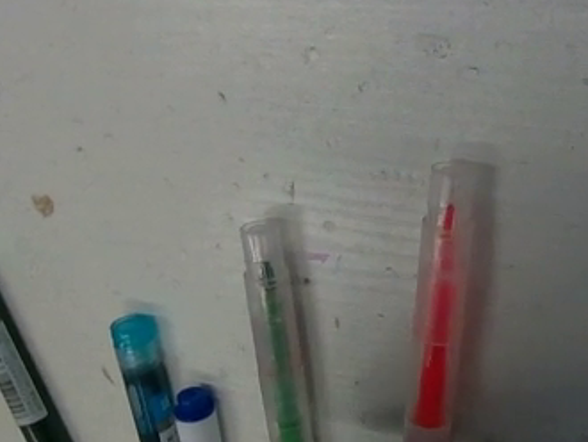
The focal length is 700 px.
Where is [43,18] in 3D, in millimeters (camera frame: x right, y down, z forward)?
(-50, -40, 156)

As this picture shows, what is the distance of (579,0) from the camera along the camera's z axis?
0.339 feet

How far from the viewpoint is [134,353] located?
0.173 metres

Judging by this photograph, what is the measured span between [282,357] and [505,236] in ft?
0.190

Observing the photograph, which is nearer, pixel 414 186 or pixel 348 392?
pixel 414 186

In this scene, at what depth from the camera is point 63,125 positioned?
165mm

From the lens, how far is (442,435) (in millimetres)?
140

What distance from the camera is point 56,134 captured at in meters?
0.167

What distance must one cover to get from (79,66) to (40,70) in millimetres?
11

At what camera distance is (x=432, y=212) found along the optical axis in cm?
12.8

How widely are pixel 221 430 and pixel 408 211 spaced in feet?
0.275

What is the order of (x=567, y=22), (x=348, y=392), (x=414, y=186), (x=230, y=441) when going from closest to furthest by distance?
(x=567, y=22) → (x=414, y=186) → (x=348, y=392) → (x=230, y=441)

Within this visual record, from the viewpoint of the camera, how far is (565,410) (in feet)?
0.422

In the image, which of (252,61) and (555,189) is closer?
(555,189)

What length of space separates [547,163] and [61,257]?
122 mm

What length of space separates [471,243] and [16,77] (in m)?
0.106

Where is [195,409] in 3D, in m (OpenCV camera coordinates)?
(-0.024, 0.045, 0.170)

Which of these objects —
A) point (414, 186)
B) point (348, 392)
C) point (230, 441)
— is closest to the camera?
point (414, 186)

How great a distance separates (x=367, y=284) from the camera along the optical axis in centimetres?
14.1

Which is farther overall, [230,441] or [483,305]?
[230,441]

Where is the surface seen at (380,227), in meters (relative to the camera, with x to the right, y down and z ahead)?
(0.017, 0.001, 0.134)

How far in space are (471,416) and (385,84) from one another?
0.227 feet

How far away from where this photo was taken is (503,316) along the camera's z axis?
0.420ft
